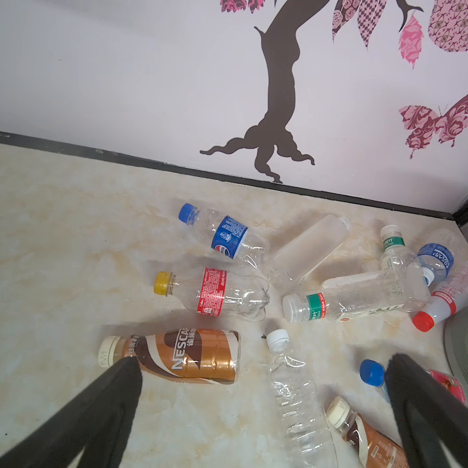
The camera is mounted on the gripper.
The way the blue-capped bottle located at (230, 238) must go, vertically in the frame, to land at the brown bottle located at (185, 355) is down.
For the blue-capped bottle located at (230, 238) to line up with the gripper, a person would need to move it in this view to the right.
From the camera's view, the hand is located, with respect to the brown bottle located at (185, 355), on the right.
